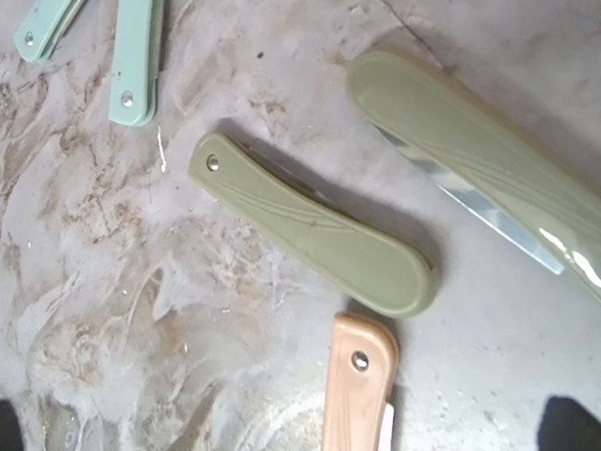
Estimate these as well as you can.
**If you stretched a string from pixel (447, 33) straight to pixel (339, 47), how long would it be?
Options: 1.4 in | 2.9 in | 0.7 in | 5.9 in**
1.4 in

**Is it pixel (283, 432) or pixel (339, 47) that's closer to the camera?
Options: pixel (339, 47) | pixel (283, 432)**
pixel (339, 47)

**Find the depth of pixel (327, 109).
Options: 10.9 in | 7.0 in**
7.0 in

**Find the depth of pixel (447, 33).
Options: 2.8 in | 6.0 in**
6.0 in

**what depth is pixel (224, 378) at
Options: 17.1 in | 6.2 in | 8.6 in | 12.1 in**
8.6 in

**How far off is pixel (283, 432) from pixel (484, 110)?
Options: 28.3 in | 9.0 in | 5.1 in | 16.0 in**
5.1 in

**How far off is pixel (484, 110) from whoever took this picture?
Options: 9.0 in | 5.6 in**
5.6 in

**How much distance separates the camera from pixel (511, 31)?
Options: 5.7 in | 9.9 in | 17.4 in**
5.7 in

